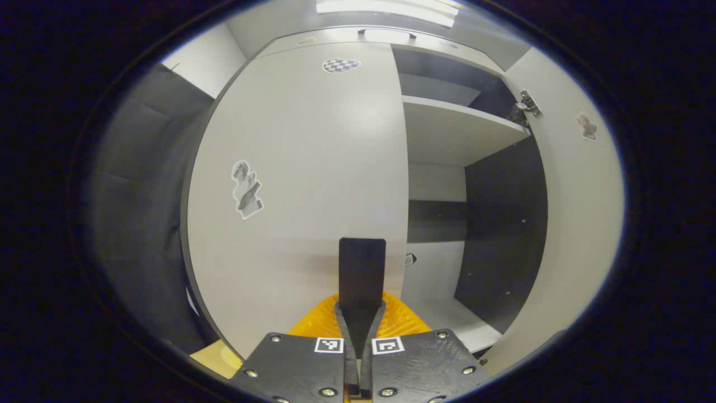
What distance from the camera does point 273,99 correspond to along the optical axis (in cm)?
15.7

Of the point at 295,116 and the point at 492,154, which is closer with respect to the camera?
the point at 295,116

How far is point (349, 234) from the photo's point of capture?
0.142 metres

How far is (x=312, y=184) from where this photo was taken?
0.481 ft

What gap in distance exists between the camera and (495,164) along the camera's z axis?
0.306 meters

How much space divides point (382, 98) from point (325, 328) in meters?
0.222

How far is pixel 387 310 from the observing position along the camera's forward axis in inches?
3.94

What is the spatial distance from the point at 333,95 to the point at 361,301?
0.213m

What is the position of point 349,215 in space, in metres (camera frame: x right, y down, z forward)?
(-0.007, 0.010, 0.144)

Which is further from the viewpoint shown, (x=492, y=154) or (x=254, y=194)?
(x=492, y=154)

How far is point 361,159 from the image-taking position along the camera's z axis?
147 mm

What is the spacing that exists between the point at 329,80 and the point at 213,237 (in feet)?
0.782

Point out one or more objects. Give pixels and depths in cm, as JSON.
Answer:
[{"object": "white shelf", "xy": [453, 129], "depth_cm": 24.2}, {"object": "dark inner wall", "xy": [500, 224], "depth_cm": 29.2}, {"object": "black vertical handle", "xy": [362, 268], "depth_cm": 10.8}]

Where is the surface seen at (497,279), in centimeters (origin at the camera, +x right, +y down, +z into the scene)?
(30.5, 18.4, 26.9)

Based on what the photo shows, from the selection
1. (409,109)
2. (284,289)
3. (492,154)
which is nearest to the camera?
(284,289)

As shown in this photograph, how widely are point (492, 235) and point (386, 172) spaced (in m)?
0.351

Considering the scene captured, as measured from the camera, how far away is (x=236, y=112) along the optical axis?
157mm

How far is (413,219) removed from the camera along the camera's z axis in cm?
45.2
